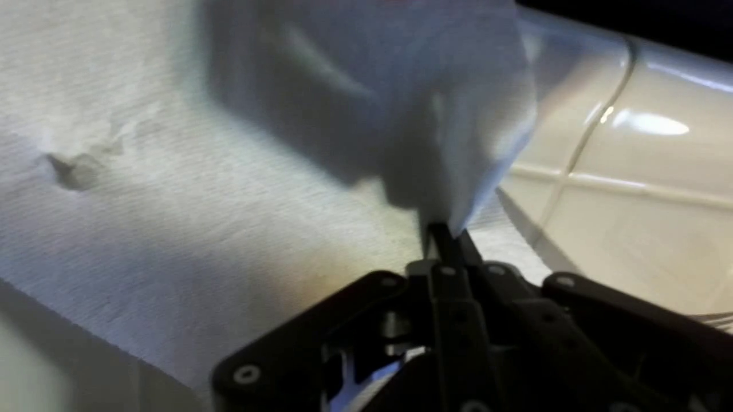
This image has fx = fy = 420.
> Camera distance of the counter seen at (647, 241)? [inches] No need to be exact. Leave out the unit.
8
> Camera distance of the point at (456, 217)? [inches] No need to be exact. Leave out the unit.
6
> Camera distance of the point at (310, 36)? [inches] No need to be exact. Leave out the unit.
5
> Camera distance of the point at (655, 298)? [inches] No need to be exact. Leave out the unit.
8
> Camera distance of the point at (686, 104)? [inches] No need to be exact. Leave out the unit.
6
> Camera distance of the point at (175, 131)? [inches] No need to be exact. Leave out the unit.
5
